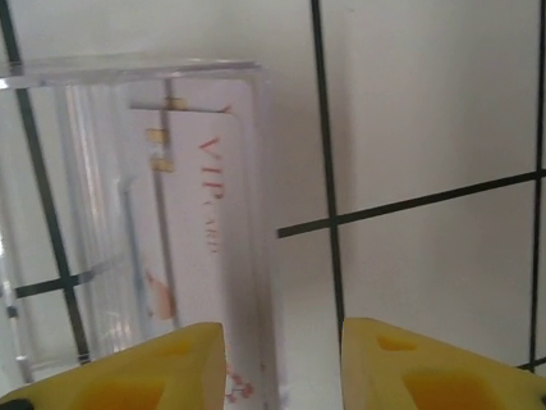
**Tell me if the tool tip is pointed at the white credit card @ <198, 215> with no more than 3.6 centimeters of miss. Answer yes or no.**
Yes

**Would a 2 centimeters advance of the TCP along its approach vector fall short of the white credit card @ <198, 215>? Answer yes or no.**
Yes

